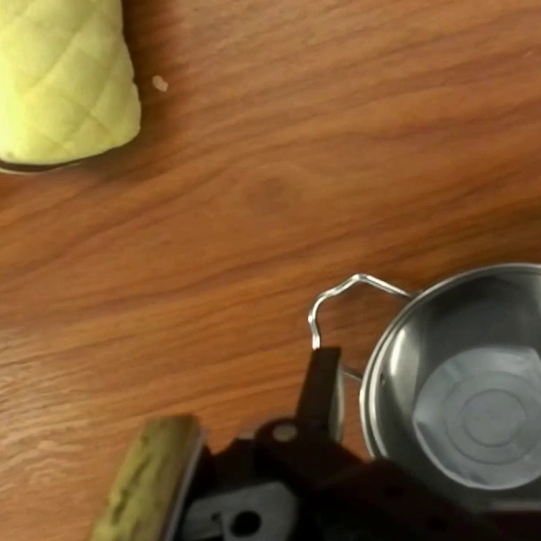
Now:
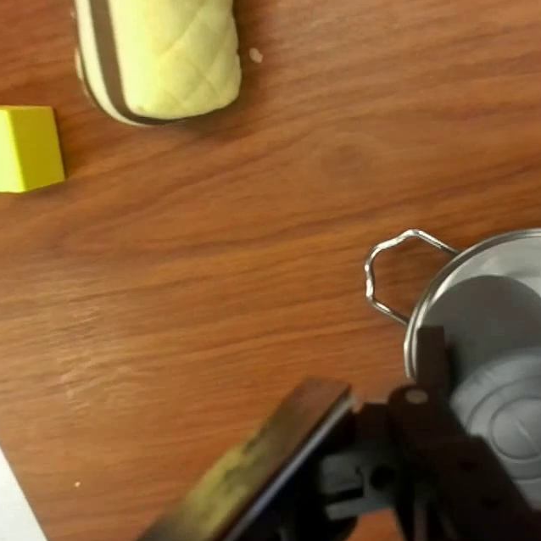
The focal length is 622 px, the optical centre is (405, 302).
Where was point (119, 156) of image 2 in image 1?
[18, 207]
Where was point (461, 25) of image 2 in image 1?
[387, 34]
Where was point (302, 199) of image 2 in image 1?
[227, 241]
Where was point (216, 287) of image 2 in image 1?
[141, 346]
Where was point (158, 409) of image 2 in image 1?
[90, 486]
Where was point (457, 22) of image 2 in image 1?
[382, 32]
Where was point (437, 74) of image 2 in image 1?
[366, 91]
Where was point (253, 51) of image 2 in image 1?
[157, 78]
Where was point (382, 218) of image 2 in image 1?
[320, 256]
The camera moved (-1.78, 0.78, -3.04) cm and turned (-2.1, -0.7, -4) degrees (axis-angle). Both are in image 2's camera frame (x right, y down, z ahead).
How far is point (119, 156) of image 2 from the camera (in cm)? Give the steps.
In image 1: (18, 207)
Lens distortion: small
Corrected for the turn = (18, 207) rotated by (2.1, 0.7, 4) degrees = (34, 158)
Shift in x = 34 - 119 = -85 px
Pixels from centre = 34 - 405 = -371 px
Depth = (focal length × move right - pixels from centre × move ahead) / shift = (622 × (-1.78) - (-371) × (-3.04)) / (-85) = (-1107.16 - 1127.84) / (-85) = -2235 / (-85) = 26.3 cm
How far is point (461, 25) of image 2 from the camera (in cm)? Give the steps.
In image 1: (387, 34)
Lens distortion: small
Corrected for the turn = (387, 34) rotated by (2.1, 0.7, 4) degrees = (414, 6)
Shift in x = 414 - 461 = -47 px
Pixels from centre = 414 - 405 = 9 px
Depth = (focal length × move right - pixels from centre × move ahead) / shift = (622 × (-1.78) - 9 × (-3.04)) / (-47) = (-1107.16 - (-27.36)) / (-47) = -1079.8 / (-47) = 23.0 cm
